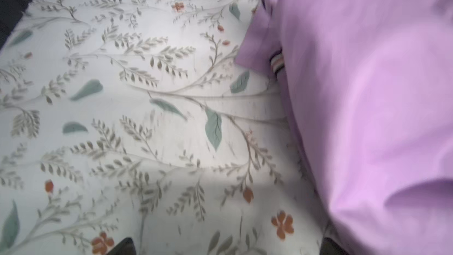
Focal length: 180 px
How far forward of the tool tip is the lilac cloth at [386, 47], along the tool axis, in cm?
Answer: 1.5 centimetres
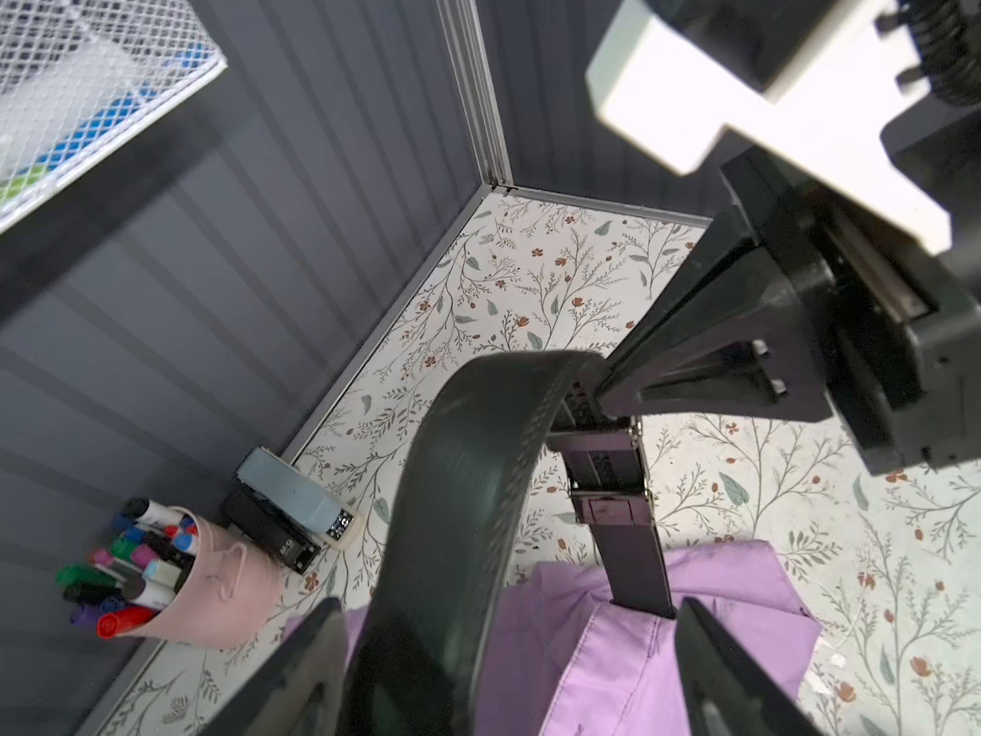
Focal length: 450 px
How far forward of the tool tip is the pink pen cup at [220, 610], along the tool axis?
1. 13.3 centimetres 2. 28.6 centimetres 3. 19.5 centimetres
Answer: 3
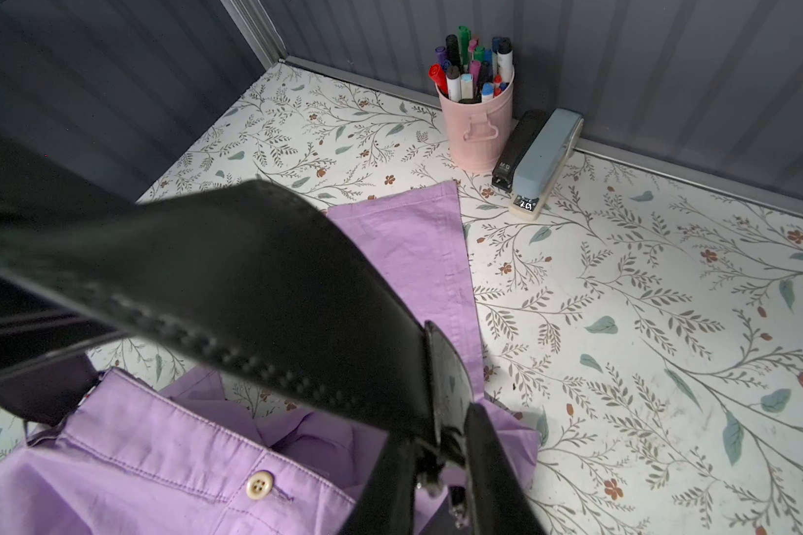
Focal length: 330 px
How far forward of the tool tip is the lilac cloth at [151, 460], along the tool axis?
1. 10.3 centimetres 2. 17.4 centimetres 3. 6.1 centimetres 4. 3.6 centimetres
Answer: 3
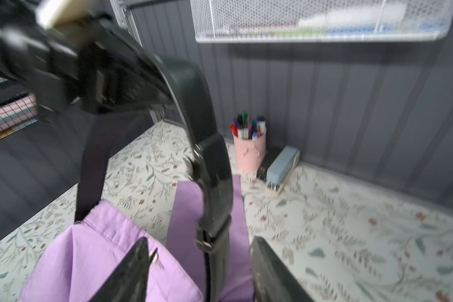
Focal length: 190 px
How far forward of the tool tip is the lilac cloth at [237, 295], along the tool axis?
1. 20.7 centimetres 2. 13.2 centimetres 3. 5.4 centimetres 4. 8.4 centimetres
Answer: 2
